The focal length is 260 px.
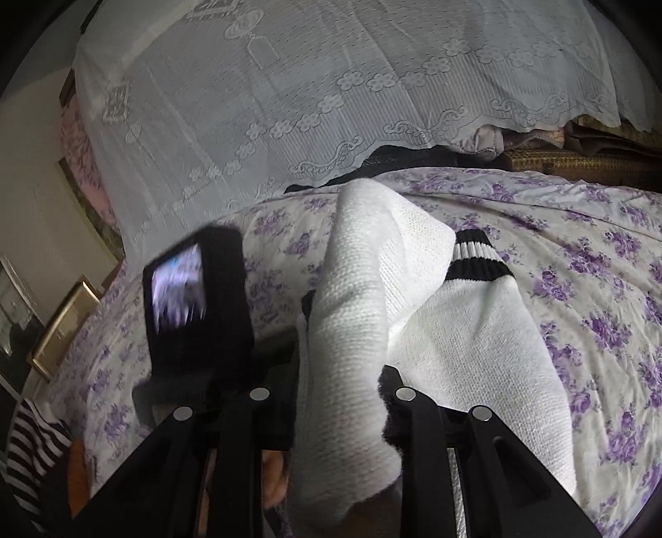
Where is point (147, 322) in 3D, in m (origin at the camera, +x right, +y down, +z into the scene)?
(-0.127, 0.028, 0.139)

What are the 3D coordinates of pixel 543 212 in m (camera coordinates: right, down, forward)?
(0.258, -0.084, 0.221)

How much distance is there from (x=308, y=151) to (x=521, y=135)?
0.446 metres

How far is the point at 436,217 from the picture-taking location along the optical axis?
0.984 feet

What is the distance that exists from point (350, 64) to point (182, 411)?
1.767ft

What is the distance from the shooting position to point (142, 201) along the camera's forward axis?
23.44 inches

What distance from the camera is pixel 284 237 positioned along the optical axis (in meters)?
0.371

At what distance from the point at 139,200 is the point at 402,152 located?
29.87 inches

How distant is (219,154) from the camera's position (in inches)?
20.39

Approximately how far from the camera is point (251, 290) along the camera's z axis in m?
0.324

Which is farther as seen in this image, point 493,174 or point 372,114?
point 372,114

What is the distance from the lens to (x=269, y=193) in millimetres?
589

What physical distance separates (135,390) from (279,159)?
0.530 m

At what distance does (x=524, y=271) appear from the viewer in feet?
0.662

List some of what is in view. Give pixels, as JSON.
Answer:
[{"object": "woven basket", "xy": [579, 162]}, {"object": "lace cover", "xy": [290, 83]}, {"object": "white knit garment", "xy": [356, 331]}, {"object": "black-striped cuff", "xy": [480, 257]}, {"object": "striped sleeve", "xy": [29, 447]}, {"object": "bedspread", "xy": [600, 290]}]

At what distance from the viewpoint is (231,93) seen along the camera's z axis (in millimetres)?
407

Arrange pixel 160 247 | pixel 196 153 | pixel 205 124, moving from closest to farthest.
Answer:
pixel 205 124, pixel 196 153, pixel 160 247

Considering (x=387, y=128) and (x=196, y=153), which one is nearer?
(x=387, y=128)
